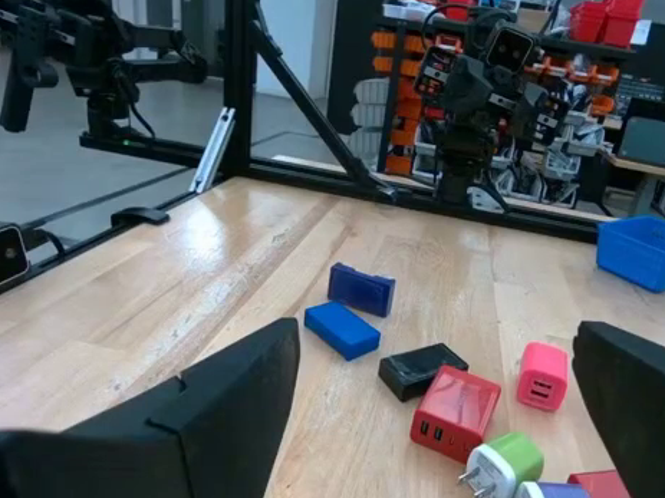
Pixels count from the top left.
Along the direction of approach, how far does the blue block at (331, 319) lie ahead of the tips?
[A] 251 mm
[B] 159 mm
A
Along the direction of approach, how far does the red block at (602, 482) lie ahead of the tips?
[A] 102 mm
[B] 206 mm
A
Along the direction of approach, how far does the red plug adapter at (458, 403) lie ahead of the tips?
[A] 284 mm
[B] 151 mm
B
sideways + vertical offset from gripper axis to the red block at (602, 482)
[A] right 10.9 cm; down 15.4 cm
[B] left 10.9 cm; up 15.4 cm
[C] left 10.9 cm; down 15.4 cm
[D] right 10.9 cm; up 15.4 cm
A
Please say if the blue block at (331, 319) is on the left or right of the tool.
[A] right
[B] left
B
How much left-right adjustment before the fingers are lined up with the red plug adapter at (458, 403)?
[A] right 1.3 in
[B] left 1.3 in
A
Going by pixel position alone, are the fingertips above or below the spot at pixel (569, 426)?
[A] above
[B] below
A
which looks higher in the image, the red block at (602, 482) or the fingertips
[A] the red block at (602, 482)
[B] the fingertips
B
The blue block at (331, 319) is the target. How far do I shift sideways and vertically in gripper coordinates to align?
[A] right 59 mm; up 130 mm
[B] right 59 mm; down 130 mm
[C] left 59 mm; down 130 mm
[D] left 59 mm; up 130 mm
C
